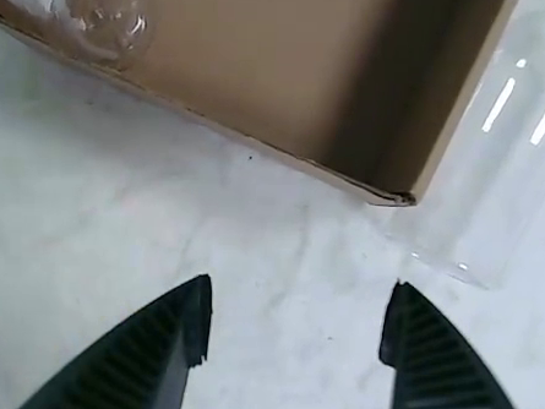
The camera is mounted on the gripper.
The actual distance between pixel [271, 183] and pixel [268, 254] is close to 3.0 cm.
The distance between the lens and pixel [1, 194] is 22.7 cm.
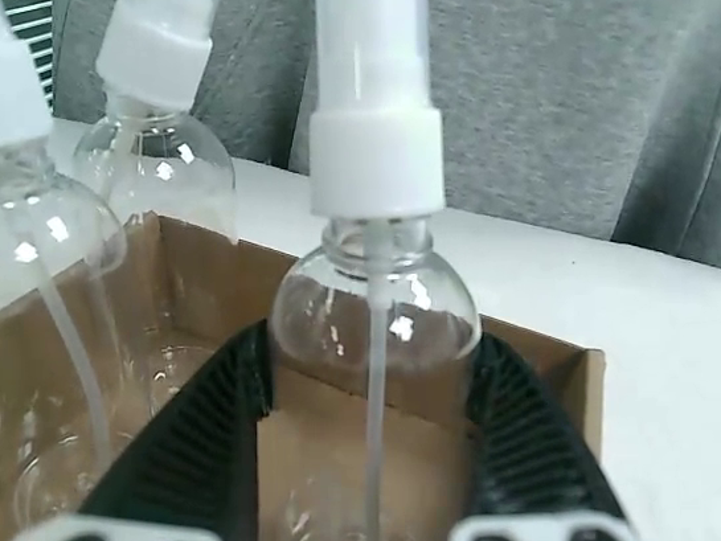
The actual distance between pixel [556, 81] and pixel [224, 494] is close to 33.1 cm.
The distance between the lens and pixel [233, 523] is 8.3 cm.
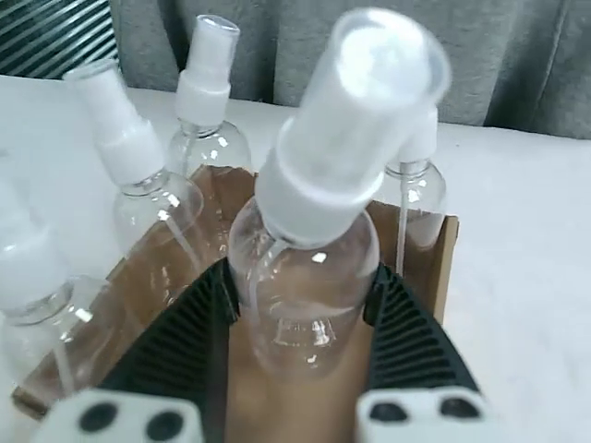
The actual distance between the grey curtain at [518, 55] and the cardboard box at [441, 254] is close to 18.7 cm.
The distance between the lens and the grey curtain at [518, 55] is 29.6 cm.
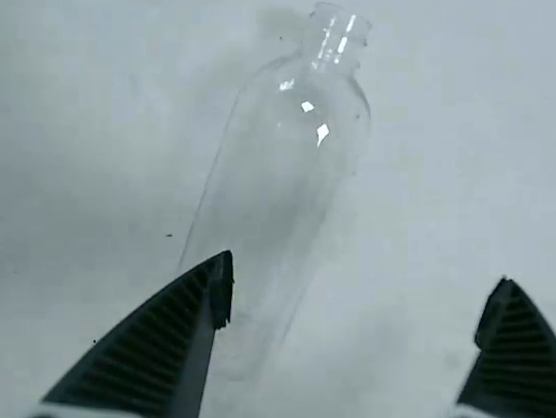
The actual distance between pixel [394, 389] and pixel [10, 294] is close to 15.9 cm.
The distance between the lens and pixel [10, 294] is 17.8 cm.
